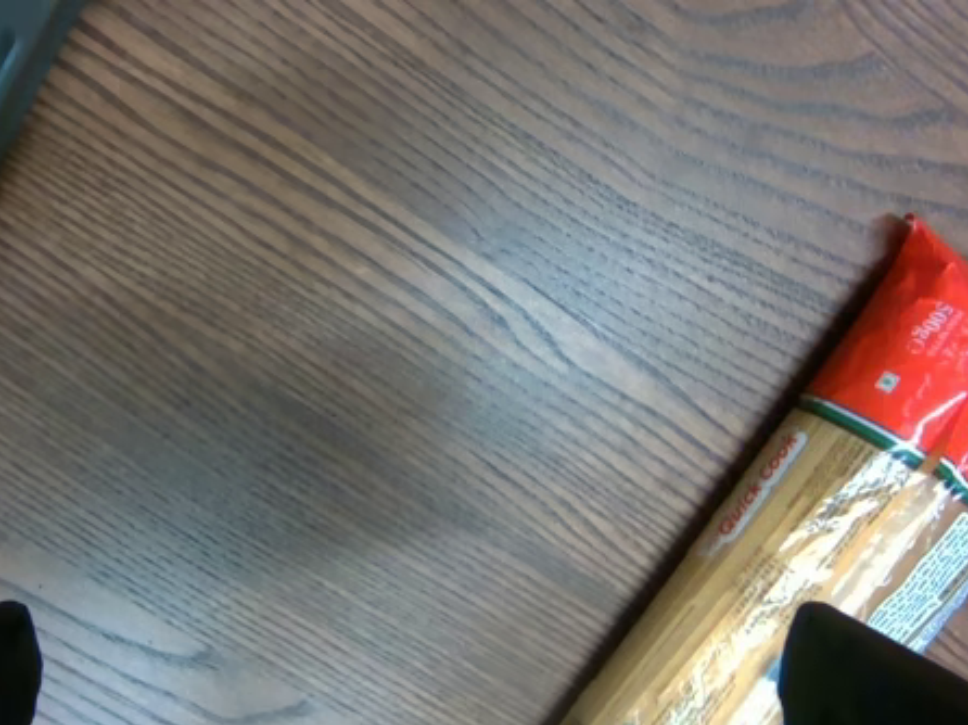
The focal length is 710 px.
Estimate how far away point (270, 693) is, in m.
0.246
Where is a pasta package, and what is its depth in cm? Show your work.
Pixel: (886, 498)
Endpoints: (725, 499), (930, 642)
Size in the image = sqrt((930 - 725)^2 + (642 - 499)^2) = 250 px
Physical size: about 8.1 cm
Distance from the camera = focal length * physical size / size in the image = 710 * 8.1 / 250 = 23.0 cm
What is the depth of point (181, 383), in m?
0.229
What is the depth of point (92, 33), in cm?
21.2
